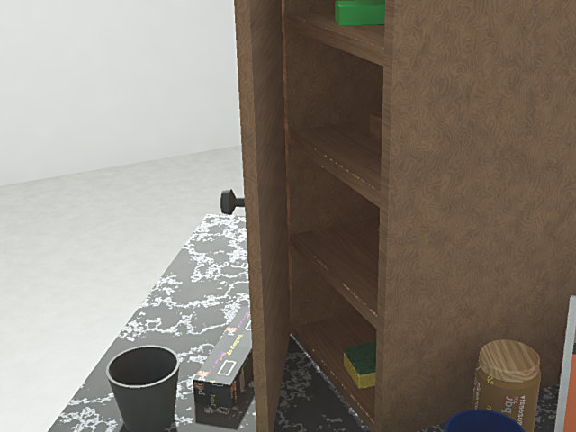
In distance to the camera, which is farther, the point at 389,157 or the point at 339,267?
the point at 339,267

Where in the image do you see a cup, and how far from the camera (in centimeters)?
[148, 399], 88.8 centimeters

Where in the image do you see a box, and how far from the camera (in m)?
[227, 364], 0.986 m

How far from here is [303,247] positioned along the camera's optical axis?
100.7 cm

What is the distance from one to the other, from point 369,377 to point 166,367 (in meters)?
0.255

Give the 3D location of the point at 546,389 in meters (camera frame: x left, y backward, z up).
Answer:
(-0.337, -0.976, -0.226)

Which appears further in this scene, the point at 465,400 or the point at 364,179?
the point at 465,400

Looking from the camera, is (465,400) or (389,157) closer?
(389,157)

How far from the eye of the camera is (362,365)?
0.961 meters

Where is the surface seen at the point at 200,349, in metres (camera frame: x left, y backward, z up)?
(0.125, -1.085, -0.191)

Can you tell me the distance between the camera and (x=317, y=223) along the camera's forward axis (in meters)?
1.053

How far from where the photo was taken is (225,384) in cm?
94.8

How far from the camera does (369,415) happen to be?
91.5 cm

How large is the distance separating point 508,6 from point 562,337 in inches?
17.43

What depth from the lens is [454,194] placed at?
79.8 cm

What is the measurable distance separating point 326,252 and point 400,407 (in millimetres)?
222

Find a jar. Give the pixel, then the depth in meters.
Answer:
(508,381), 0.812 meters

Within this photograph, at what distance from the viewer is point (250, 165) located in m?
0.739

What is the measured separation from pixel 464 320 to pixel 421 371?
0.077 m

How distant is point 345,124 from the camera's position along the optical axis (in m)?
1.004
